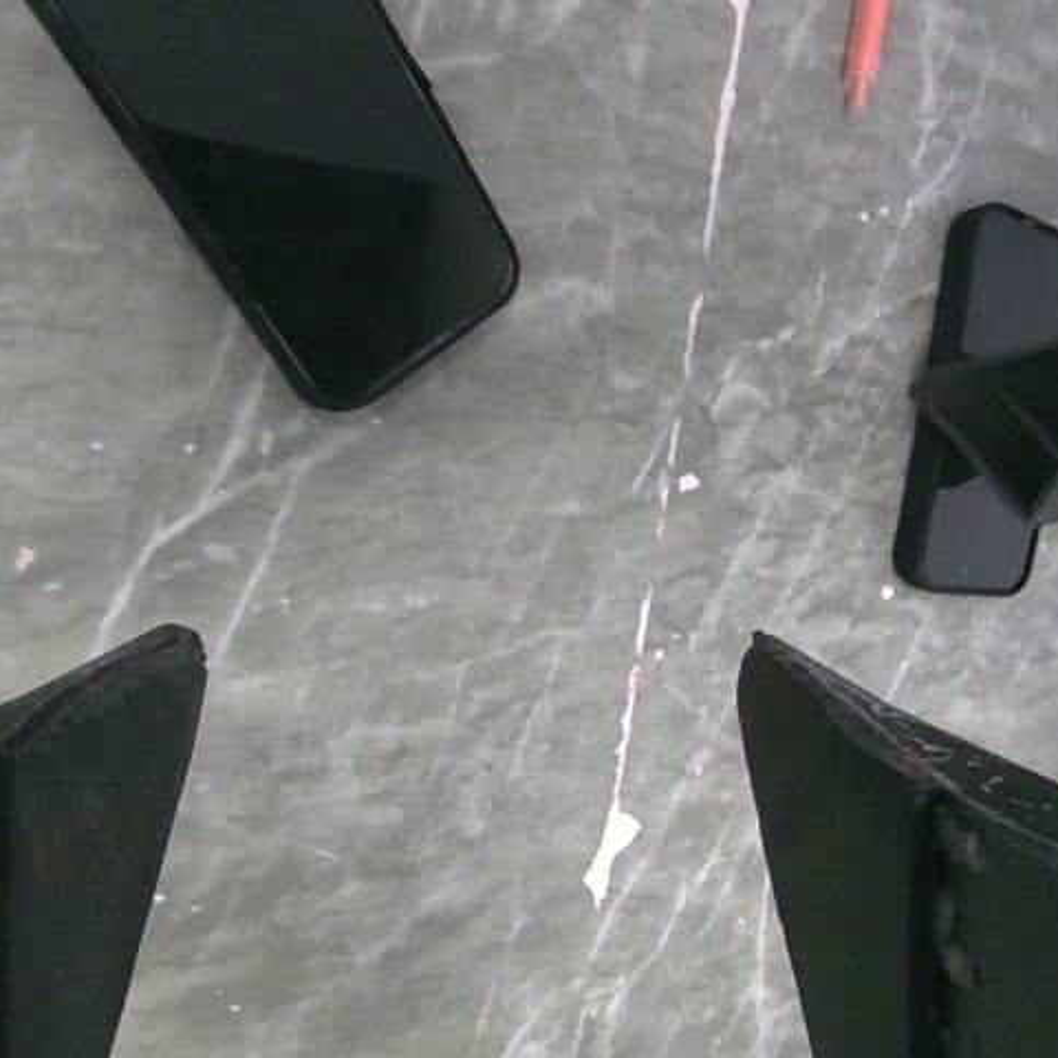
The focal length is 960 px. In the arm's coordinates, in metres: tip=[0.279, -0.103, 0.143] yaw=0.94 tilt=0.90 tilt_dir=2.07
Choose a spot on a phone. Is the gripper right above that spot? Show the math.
Phone: at (265, 100)
Going straight down, the gripper lands at: (260, 554)
Offset right in the image: about -0.002 m
Offset up in the image: about 0.116 m
Image right, in the arm's axes = (cos(yaw), sin(yaw)) = (cos(0.94), sin(0.94)) = (0.590, 0.808)
Image up, in the arm's axes = (-sin(yaw), cos(yaw)) = (-0.808, 0.590)
Move = offset right * image right + offset up * image up = -0.002 * (0.590, 0.808) + 0.116 * (-0.808, 0.590) = (-0.095, 0.067) m
New position = tip + move = (0.279, -0.103) + (-0.095, 0.067) = (0.184, -0.036) m
Length of the move = sqrt((-0.095)^2 + 0.067^2) = 0.116 m
Lined up (within 0.02 m)? 0.116 >= 0.02, so no
